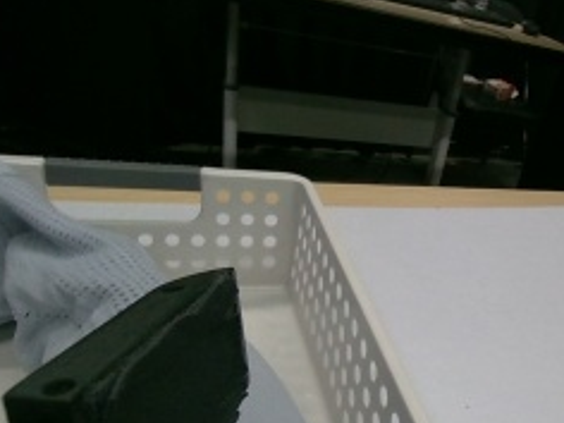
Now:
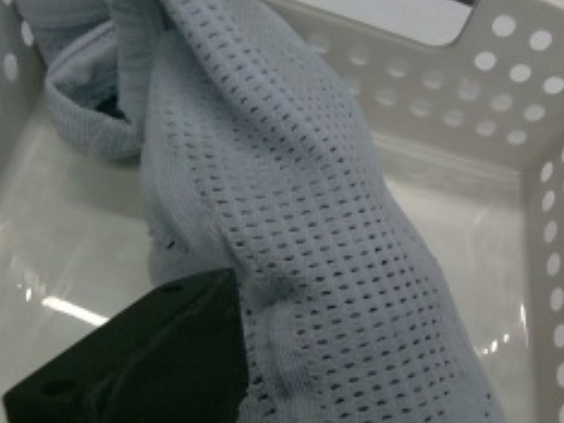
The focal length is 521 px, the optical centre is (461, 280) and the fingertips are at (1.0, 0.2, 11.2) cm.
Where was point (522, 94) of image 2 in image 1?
[255, 232]
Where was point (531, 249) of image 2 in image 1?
[301, 325]
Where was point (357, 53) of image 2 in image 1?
[144, 238]
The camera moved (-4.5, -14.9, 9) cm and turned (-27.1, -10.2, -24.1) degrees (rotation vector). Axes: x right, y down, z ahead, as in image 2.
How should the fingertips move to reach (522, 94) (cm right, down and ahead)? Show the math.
Match in image 1: (255, 232)
Lens distortion: small
With the camera's turn undone = (255, 232) rotated by (27.1, 10.2, 24.1) degrees = (424, -113)
Disparity in y = -113 - 94 = -207 px
Pixels from centre = -113 - 280 = -393 px
Depth = (focal length · move down - pixels from centre · move ahead) / disparity = (521 · (-14.9) - (-393) · 9) / (-207) = (-7762.9 - (-3537)) / (-207) = -4225.9 / (-207) = 20.4 cm
Right of the camera = (x - centre x) · depth / focal length = (522 - 461) · 20.4 / 521 = 2.4 cm
Down from the camera = (y - centre y) · depth / focal length = (94 - 280) · 20.4 / 521 = -7.3 cm
From the fingertips = (right, down, depth) - fingertips = (2.4, -7.3, 20.4) - (1.0, 0.2, 11.2) = (1.4, -7.5, 9.2) cm
Would closing now pinch that exact spot? no
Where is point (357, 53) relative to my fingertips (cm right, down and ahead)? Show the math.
Match in image 1: (144, 238)
Lens distortion: small
With the camera's turn undone = (144, 238) rotated by (27.1, 10.2, 24.1) degrees = (309, -152)
Disparity in y = -152 - 53 = -205 px
Pixels from centre = -152 - 280 = -432 px
Depth = (focal length · move down - pixels from centre · move ahead) / disparity = (521 · (-14.9) - (-432) · 9) / (-205) = (-7762.9 - (-3888)) / (-205) = -3874.9 / (-205) = 18.9 cm
Right of the camera = (x - centre x) · depth / focal length = (357 - 461) · 18.9 / 521 = -3.8 cm
Down from the camera = (y - centre y) · depth / focal length = (53 - 280) · 18.9 / 521 = -8.2 cm
From the fingertips = (right, down, depth) - fingertips = (-3.8, -8.2, 18.9) - (1.0, 0.2, 11.2) = (-4.8, -8.4, 7.7) cm
Would closing now pinch that exact spot? no
